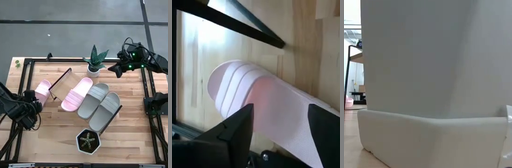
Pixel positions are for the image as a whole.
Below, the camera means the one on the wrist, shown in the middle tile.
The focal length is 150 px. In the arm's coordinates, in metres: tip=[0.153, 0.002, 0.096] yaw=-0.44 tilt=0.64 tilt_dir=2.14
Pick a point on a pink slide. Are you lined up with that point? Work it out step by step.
Pink slide: at (255, 97)
Spot straight below the gripper: (321, 97)
Gap right in the image ≈ -0.074 m
Gap up in the image ≈ 0.000 m
Image right, in the arm's axes = (cos(yaw), sin(yaw)) = (cos(-0.44), sin(-0.44)) = (0.905, -0.426)
Image up, in the arm's axes = (-sin(yaw), cos(yaw)) = (0.426, 0.905)
Move = gap right × image right + gap up × image up = -0.074 × (0.905, -0.426) + 0.000 × (0.426, 0.905) = (-0.067, 0.032) m
New position = tip + move = (0.153, 0.002) + (-0.067, 0.032) = (0.086, 0.034) m
Length of the move = √((-0.067)² + 0.032²) = 0.074 m
Lined up (within 0.02 m)? 0.074 ≥ 0.02, so no
